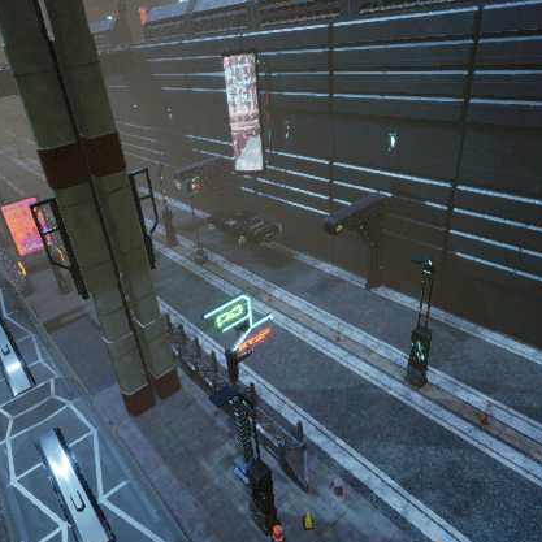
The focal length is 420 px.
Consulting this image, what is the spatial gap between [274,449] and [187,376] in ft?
17.1

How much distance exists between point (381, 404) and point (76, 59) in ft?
47.8

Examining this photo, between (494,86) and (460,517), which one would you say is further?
(494,86)

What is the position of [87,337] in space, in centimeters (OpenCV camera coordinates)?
(-911, 325, 1967)

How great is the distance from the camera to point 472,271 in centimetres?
1803

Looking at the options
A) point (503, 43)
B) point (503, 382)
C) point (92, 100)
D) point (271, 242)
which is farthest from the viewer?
point (271, 242)

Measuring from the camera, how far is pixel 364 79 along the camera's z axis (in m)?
17.8

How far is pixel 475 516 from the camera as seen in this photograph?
40.2ft

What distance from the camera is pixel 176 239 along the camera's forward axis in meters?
27.3

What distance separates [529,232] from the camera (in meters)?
15.9

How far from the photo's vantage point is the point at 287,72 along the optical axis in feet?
67.9

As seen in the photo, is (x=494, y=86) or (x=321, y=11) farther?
(x=321, y=11)

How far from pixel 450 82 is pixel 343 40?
4.94 meters

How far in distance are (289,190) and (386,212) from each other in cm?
617

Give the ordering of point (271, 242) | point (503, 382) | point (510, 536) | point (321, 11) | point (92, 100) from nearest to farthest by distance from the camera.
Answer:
point (92, 100)
point (510, 536)
point (503, 382)
point (321, 11)
point (271, 242)

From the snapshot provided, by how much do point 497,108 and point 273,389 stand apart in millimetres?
12646

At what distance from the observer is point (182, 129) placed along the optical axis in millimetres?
29764

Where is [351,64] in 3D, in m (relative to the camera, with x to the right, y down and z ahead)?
(3.29, -8.78, 17.89)

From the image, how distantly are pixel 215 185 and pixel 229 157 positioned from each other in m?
2.09

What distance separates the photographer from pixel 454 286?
1919 cm

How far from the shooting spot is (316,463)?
44.9 feet

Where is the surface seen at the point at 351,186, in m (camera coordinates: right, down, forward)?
(3.75, -4.13, 20.65)

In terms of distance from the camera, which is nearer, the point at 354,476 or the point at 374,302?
the point at 354,476
